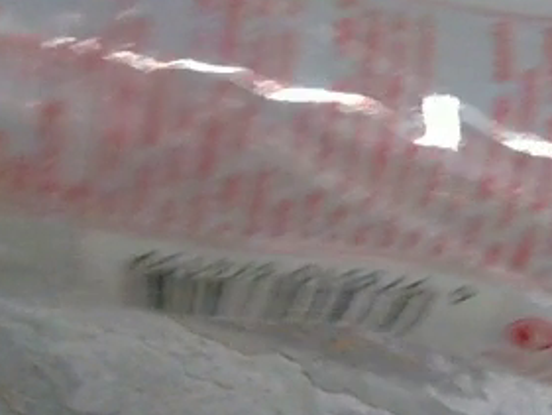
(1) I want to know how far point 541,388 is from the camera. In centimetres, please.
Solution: 17
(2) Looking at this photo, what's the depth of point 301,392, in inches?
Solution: 6
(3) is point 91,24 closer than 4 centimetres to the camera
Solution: no
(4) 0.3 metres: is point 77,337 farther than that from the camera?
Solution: no
